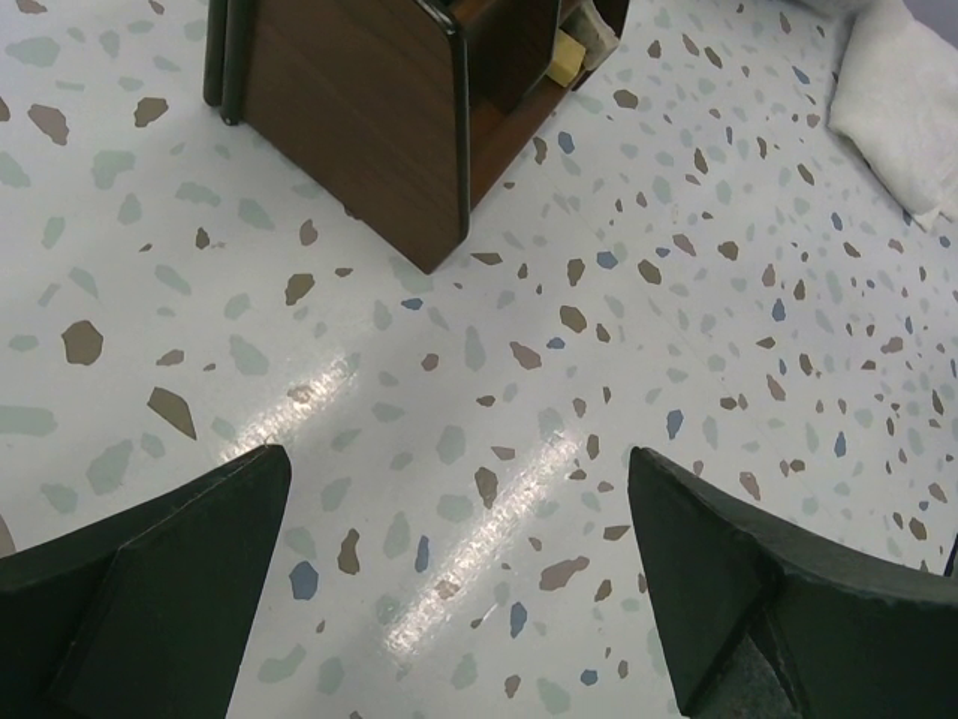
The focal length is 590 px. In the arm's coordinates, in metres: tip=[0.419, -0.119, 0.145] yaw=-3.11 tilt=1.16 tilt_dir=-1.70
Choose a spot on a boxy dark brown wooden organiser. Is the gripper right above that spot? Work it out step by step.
Boxy dark brown wooden organiser: pixel (404, 104)
Going straight down, the gripper lands at: (363, 496)
Gap right in the picture ~ -0.011 m (measured in the arm's xy plane; from this camera angle, the point appears right of the landing spot)
Gap up in the picture ~ 0.137 m
Picture right, in the arm's axes = (cos(yaw), sin(yaw)) = (cos(-3.11), sin(-3.11)) = (-1.000, -0.032)
Picture up, in the arm's axes = (-sin(yaw), cos(yaw)) = (0.032, -1.000)
Move = gap right * picture right + gap up * picture up = -0.011 * (-1.000, -0.032) + 0.137 * (0.032, -1.000) = (0.015, -0.137) m
Goal = tip + move = (0.419, -0.119) + (0.015, -0.137) = (0.434, -0.256) m
Distance to move = sqrt(0.015**2 + (-0.137)**2) = 0.138 m
Lined up (within 0.02 m)? 0.138 >= 0.02, so no
